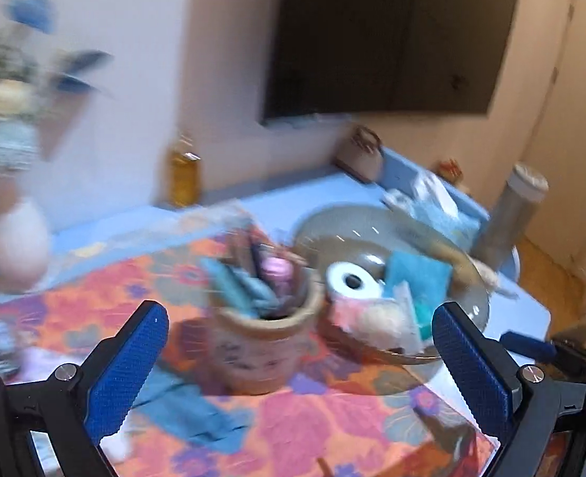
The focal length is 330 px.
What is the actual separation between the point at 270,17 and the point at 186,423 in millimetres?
536

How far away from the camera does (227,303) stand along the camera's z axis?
22.7 centimetres

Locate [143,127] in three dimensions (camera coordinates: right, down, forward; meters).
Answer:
(-0.218, -0.155, 0.412)

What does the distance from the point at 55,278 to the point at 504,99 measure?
1784mm

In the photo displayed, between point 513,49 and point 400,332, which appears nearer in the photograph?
point 400,332

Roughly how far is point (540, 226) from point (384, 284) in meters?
2.420

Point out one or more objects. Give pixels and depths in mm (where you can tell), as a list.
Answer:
- yellow bottle (184,174): 473 mm
- flower vase (19,239): 267 mm
- blue sponge sheet (416,273): 416 mm
- wide glass bowl (343,222)
- white paper roll (353,280): 420 mm

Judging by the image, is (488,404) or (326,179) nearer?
(488,404)

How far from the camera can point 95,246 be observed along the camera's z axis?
39.9 centimetres

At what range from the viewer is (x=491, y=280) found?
17.64 inches

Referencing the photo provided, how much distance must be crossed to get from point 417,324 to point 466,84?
74.0 centimetres

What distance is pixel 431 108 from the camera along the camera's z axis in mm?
683

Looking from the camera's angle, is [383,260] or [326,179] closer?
[383,260]

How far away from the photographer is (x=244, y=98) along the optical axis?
0.488 metres

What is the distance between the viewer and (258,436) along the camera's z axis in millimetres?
260

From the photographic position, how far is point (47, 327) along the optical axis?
0.283 meters

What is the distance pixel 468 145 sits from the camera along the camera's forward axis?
4.095ft

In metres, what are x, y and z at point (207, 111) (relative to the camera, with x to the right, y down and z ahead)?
(-0.134, -0.194, 0.462)
